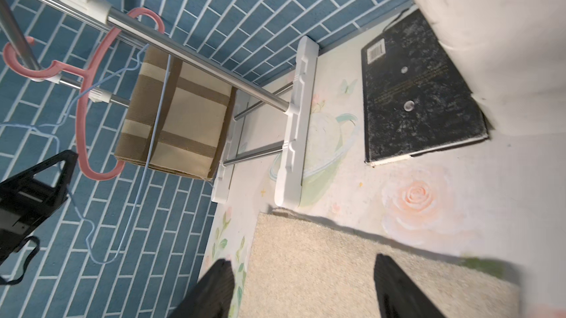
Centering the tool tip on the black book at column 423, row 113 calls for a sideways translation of 0.17 meters to the right.
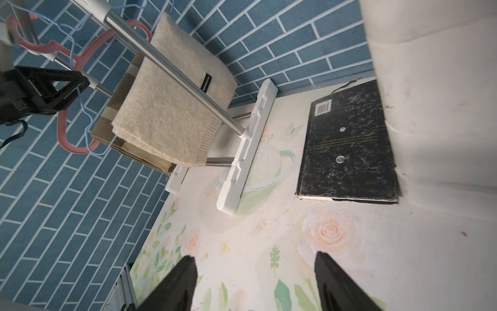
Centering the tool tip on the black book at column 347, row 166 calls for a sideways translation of 0.16 meters to the right.
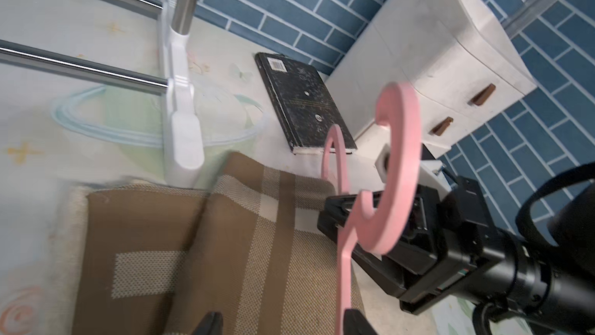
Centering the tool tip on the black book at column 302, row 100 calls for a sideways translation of 0.04 meters to the right.
